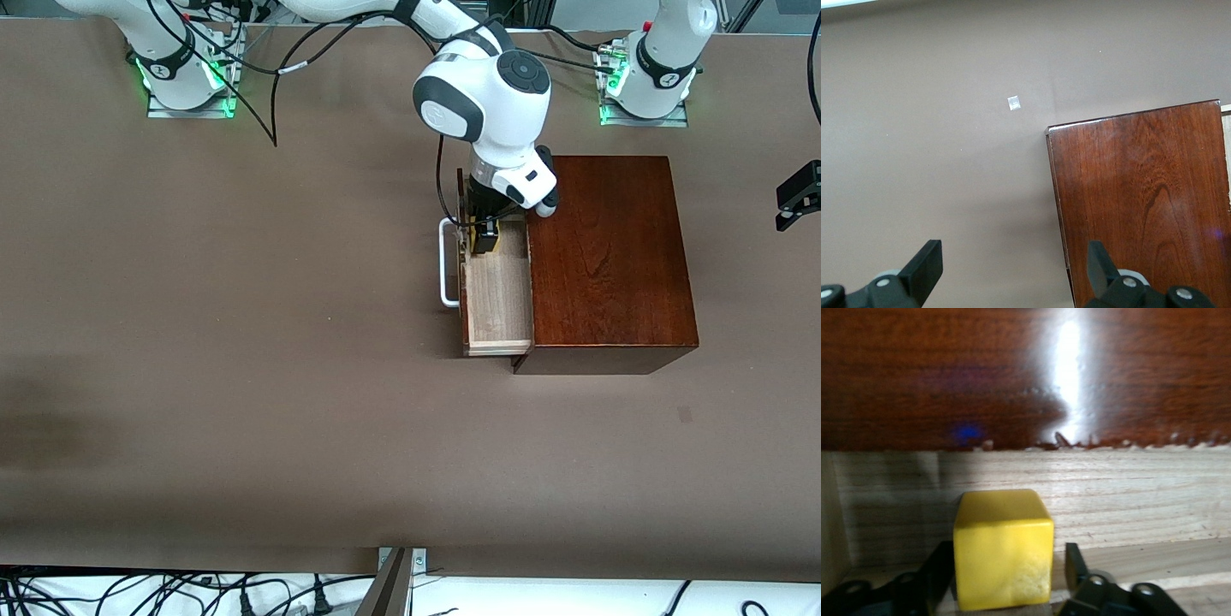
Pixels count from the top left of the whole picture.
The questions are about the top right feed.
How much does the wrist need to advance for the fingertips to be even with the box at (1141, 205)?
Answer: 20.9 cm
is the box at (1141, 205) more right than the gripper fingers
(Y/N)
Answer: Y
